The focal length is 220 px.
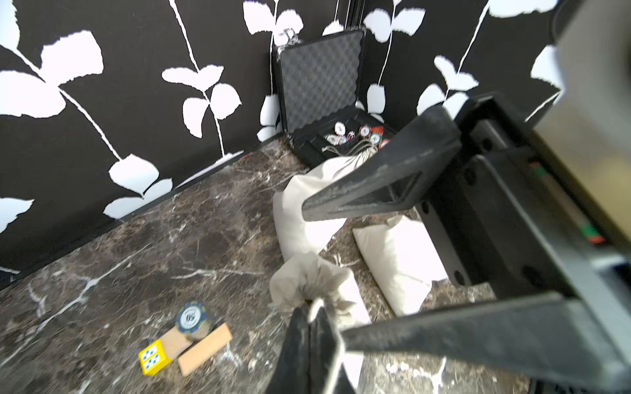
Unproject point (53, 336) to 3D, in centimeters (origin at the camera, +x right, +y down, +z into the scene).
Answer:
(-39.7, 21.1, 34.2)

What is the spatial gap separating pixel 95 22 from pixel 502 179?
0.486m

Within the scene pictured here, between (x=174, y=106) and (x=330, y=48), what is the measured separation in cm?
40.1

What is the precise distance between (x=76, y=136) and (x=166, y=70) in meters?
0.178

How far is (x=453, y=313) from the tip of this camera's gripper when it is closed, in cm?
5.4

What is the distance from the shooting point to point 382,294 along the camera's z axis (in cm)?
42.4

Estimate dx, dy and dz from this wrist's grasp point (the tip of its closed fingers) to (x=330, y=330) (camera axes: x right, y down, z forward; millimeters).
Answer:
(7, -5, -18)

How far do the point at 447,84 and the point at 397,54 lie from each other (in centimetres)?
16.3

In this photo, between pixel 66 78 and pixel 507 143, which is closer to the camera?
pixel 507 143

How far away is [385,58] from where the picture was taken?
2.177ft

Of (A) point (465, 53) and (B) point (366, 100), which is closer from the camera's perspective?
(A) point (465, 53)

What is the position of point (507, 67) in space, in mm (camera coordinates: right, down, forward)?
(437, -257, 487)

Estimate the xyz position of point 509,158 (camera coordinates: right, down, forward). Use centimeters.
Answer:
(7.6, -1.2, 8.4)

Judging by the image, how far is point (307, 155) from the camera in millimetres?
607

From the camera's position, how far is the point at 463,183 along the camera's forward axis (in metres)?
0.098

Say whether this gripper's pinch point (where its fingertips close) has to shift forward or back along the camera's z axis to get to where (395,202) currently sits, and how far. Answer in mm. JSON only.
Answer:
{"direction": "forward", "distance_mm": 35}

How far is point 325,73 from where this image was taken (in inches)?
24.05

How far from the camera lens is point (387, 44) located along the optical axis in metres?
0.640

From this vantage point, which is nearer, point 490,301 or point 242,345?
point 490,301

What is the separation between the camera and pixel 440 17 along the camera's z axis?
0.527 metres

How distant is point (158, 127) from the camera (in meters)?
0.448

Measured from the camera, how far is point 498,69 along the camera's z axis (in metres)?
0.499

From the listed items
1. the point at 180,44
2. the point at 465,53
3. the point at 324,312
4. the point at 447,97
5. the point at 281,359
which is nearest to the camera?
the point at 281,359

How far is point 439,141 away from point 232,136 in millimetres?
583

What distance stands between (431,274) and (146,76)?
567mm

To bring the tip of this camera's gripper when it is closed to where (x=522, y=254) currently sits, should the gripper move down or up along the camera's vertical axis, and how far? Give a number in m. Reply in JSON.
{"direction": "up", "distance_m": 0.029}

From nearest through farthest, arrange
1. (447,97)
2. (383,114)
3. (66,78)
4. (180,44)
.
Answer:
(66,78) → (180,44) → (447,97) → (383,114)
